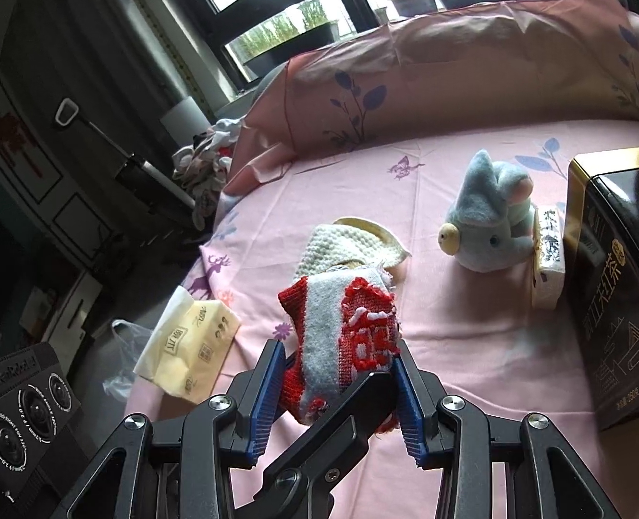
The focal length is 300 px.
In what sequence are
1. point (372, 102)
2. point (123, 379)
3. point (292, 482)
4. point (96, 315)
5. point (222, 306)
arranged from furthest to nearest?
point (96, 315), point (123, 379), point (372, 102), point (222, 306), point (292, 482)

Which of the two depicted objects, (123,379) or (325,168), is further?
(123,379)

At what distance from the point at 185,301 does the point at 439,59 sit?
0.533 m

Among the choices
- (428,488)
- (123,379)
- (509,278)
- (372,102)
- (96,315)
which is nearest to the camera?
(428,488)

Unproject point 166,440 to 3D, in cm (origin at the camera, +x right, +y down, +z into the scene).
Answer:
(-4.3, 4.9, 6.3)

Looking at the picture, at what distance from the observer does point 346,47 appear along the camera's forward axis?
48.6 cm

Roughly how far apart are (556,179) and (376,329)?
1.066 ft

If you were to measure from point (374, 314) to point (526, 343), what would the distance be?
165 mm

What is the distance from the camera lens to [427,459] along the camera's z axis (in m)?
0.061

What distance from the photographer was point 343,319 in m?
0.105

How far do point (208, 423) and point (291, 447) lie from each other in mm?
26

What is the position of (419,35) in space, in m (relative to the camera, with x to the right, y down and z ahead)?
(0.171, -0.404, 0.395)

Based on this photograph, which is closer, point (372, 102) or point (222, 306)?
point (222, 306)

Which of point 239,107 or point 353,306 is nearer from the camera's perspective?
point 353,306

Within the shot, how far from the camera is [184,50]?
0.958 meters

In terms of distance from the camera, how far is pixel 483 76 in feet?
1.203

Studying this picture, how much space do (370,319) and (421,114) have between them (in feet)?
1.576

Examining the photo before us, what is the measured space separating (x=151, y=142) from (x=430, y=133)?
1393 mm

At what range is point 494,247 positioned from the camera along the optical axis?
0.679 feet

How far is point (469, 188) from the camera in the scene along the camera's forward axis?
213mm

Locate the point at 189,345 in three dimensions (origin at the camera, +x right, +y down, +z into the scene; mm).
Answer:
(-138, 90, 282)

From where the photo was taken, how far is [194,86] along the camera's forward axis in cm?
109.6

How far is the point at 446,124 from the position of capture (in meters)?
0.440
